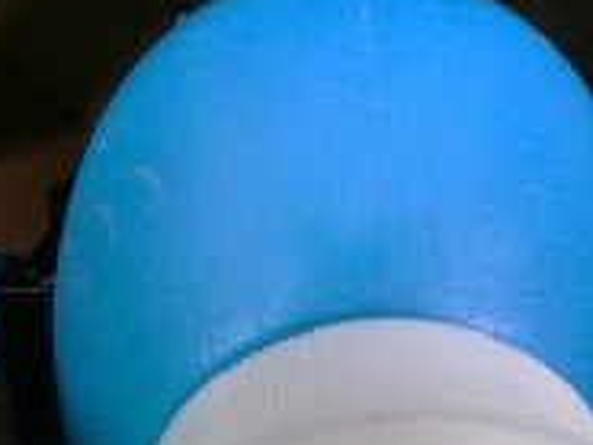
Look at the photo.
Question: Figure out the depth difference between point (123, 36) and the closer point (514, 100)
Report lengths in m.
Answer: Point (123, 36) is farther by 0.131 m.

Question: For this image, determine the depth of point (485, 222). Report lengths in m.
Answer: That's 0.071 m.

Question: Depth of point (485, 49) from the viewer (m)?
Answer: 0.075 m.

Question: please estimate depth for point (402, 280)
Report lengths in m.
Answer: Estimated at 0.068 m.

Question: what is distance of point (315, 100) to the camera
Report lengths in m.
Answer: Approximately 0.071 m.

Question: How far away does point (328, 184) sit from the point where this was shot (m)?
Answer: Estimated at 0.069 m.

